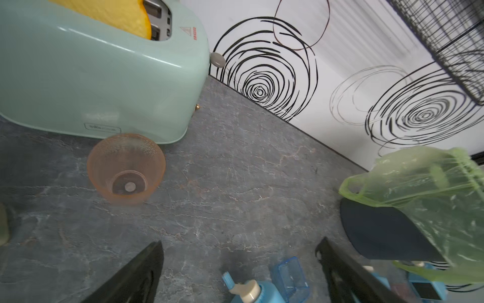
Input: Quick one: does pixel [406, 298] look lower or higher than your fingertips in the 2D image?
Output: lower
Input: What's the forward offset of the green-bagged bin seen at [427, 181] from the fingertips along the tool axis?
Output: 19.7 cm
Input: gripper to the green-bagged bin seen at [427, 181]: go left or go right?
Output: right
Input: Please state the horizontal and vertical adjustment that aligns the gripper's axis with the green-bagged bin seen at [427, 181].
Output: 35.1 cm right and 9.8 cm down
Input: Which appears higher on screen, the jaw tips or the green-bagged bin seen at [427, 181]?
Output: the green-bagged bin seen at [427, 181]
